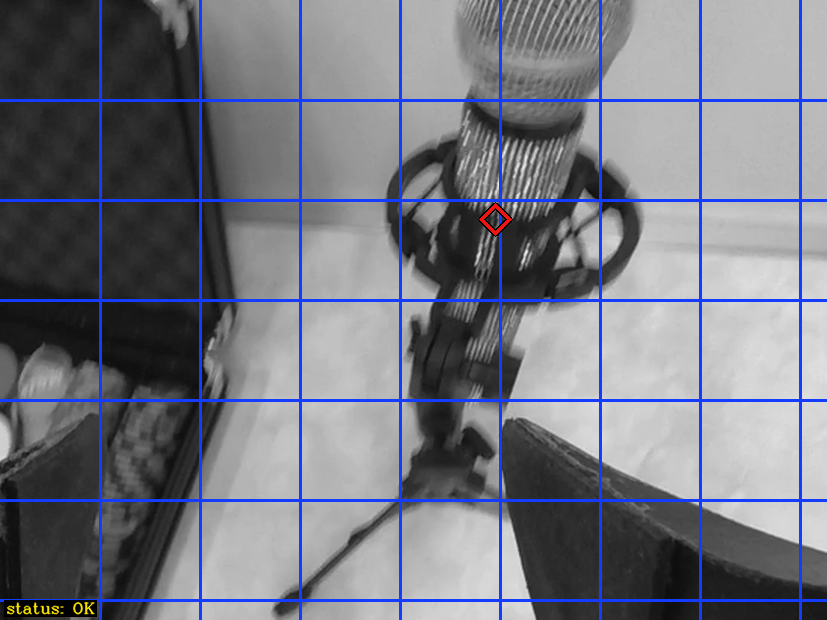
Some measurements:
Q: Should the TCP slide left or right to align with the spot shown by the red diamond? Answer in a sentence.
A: To line up with the spot shown by the red diamond, the gripper must shift right.
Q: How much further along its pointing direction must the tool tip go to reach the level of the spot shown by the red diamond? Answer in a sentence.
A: The approach-axis offset between the TCP and the spot shown by the red diamond is 10.7 centimeters.
